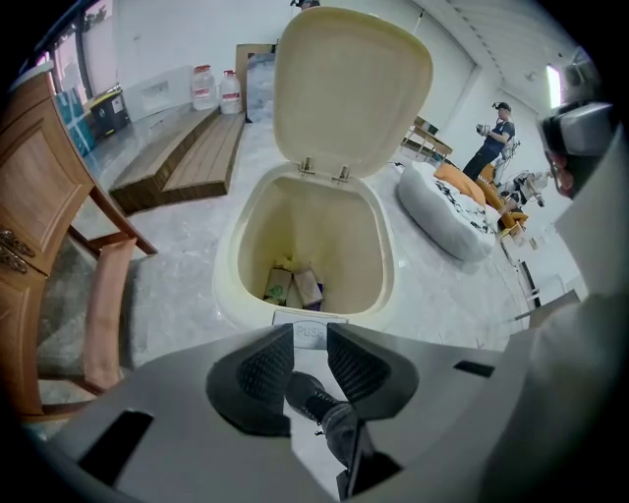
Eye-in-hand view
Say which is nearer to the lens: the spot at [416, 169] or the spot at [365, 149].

spot at [365, 149]

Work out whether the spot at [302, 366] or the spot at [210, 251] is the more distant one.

spot at [210, 251]

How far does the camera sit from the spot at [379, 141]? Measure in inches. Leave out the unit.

7.6

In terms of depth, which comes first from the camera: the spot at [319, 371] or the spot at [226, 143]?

spot at [319, 371]

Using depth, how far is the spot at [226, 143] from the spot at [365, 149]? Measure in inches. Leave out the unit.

43.6

